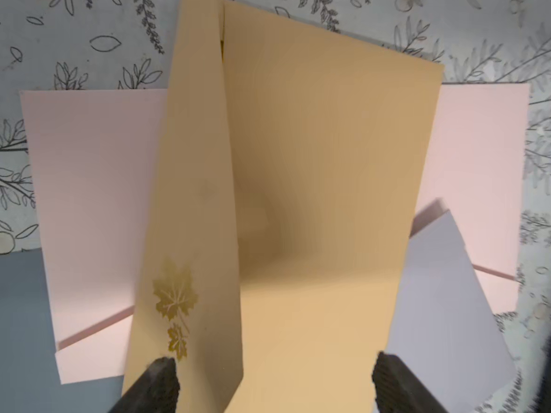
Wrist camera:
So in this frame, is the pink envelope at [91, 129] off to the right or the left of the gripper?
left
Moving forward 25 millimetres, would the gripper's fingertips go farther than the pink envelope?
no
